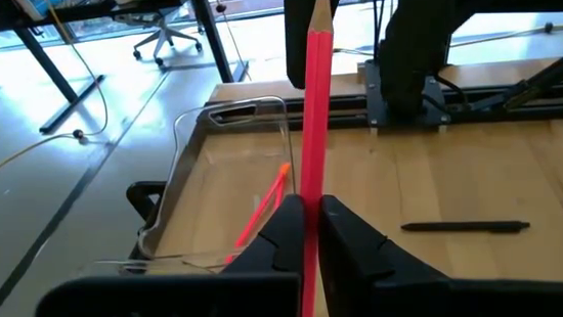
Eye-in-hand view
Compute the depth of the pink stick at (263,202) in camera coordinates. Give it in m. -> 0.48 metres
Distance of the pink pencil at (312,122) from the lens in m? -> 0.10 metres
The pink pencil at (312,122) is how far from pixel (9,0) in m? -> 2.39 metres
